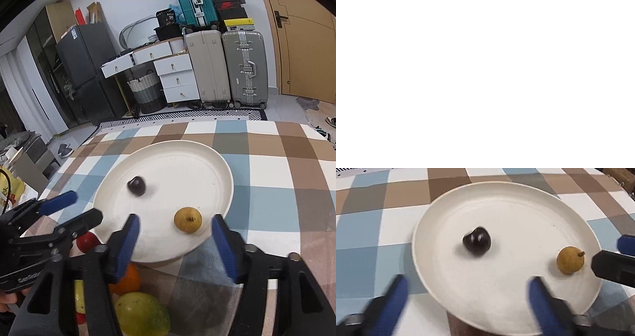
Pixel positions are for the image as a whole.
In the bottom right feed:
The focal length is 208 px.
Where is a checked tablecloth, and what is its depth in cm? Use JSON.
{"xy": [338, 228], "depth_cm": 22.9}
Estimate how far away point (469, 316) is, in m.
0.150
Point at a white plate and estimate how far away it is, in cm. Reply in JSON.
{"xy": [507, 309], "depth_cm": 16.7}
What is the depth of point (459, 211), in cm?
24.7
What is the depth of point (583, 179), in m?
0.354
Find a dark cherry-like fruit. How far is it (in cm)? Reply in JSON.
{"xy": [477, 240], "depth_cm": 19.4}
